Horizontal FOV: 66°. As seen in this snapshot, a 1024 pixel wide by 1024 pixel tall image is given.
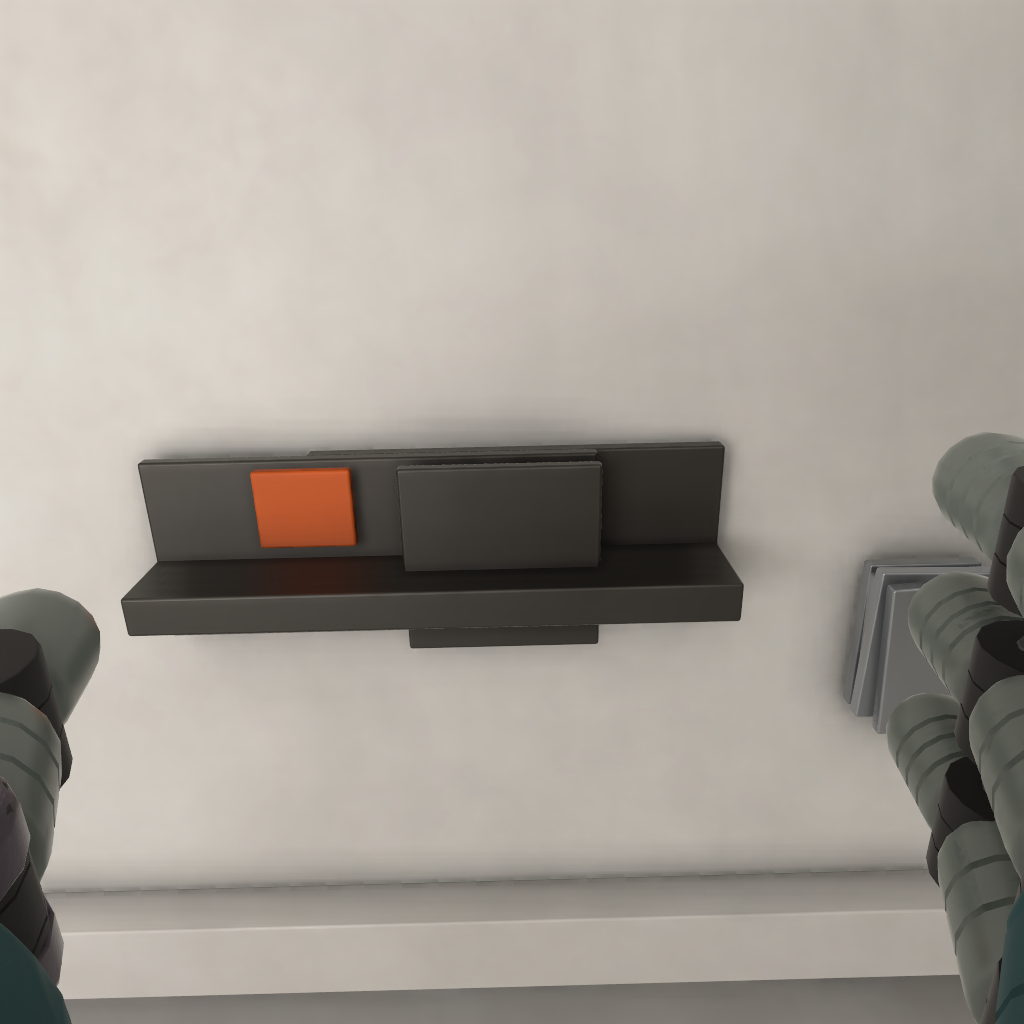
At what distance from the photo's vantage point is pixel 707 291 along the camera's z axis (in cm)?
45.9

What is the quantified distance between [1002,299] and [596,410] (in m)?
0.248

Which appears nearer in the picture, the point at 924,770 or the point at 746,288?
the point at 924,770

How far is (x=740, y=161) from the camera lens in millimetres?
434

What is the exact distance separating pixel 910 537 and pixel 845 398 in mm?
111

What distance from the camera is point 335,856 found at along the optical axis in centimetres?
61.2

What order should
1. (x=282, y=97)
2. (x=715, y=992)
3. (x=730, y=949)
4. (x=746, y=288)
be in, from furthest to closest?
(x=715, y=992) > (x=730, y=949) > (x=746, y=288) > (x=282, y=97)

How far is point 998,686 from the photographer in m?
0.156

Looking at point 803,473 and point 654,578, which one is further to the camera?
point 803,473

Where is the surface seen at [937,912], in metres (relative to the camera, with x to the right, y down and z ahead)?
(0.321, 0.302, 0.588)

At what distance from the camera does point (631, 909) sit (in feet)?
1.949

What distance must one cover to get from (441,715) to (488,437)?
21.1 cm

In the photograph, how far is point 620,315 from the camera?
0.464m

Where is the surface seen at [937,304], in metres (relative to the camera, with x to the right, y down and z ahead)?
(0.253, -0.123, 0.464)

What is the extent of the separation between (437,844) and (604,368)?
0.389 meters

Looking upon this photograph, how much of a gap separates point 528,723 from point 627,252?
331mm

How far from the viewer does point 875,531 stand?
0.517m

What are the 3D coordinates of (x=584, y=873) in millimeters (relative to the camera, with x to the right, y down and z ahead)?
(58, 288, 622)

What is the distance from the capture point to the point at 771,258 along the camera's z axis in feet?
1.487

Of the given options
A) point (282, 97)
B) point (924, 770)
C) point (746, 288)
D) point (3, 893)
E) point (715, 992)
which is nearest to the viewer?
point (3, 893)

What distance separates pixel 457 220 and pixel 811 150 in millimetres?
200

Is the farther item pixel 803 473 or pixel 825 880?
pixel 825 880

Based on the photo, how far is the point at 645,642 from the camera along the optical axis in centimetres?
54.5
